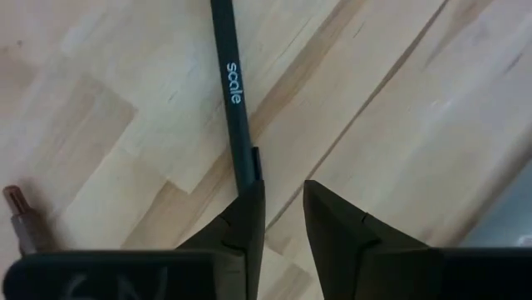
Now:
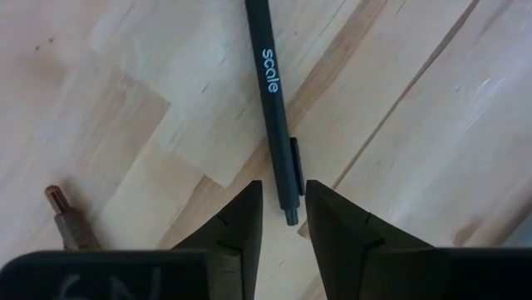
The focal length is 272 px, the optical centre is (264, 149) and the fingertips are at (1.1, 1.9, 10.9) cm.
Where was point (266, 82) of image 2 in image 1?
[229, 93]
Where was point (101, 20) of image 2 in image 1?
[73, 27]
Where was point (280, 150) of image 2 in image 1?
[242, 158]
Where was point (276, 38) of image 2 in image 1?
[241, 54]
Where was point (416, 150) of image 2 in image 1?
[372, 164]
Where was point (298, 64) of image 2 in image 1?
[262, 78]
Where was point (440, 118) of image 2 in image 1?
[395, 135]
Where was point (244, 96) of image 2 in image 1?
[209, 107]
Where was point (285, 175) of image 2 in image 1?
[245, 183]
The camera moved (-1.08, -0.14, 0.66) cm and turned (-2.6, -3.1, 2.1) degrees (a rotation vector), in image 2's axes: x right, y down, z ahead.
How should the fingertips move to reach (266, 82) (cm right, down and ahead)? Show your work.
In image 1: (229, 93)
Lens distortion: small
Without the rotation = (229, 93) rotated by (2.6, 3.1, -2.1) degrees = (241, 81)
Disparity in x = 241 - 266 = -25 px
Pixels from centre = 241 - 264 = -23 px
Depth = (focal length * move right - pixels from centre * move ahead) / disparity = (272 * (-1.08) - (-23) * 0.66) / (-25) = (-293.76 - (-15.18)) / (-25) = -278.58 / (-25) = 11.1 cm
Right of the camera = (x - centre x) * depth / focal length = (266 - 264) * 11.1 / 272 = 0.1 cm
Down from the camera = (y - centre y) * depth / focal length = (82 - 149) * 11.1 / 272 = -2.7 cm
From the fingertips = (right, down, depth) - fingertips = (0.1, -2.7, 11.1) - (1.1, 1.9, 10.9) = (-1.0, -4.6, 0.2) cm
Is that point where the fingertips would close? no
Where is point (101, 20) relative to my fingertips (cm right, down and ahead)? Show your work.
In image 1: (73, 27)
Lens distortion: small
Without the rotation = (73, 27) rotated by (2.6, 3.1, -2.1) degrees = (86, 23)
Disparity in x = 86 - 101 = -15 px
Pixels from centre = 86 - 264 = -178 px
Depth = (focal length * move right - pixels from centre * move ahead) / disparity = (272 * (-1.08) - (-178) * 0.66) / (-15) = (-293.76 - (-117.48)) / (-15) = -176.28 / (-15) = 11.8 cm
Right of the camera = (x - centre x) * depth / focal length = (101 - 264) * 11.8 / 272 = -7.1 cm
Down from the camera = (y - centre y) * depth / focal length = (20 - 149) * 11.8 / 272 = -5.6 cm
From the fingertips = (right, down, depth) - fingertips = (-7.1, -5.6, 11.8) - (1.1, 1.9, 10.9) = (-8.2, -7.5, 0.9) cm
Is that point where the fingertips would close? no
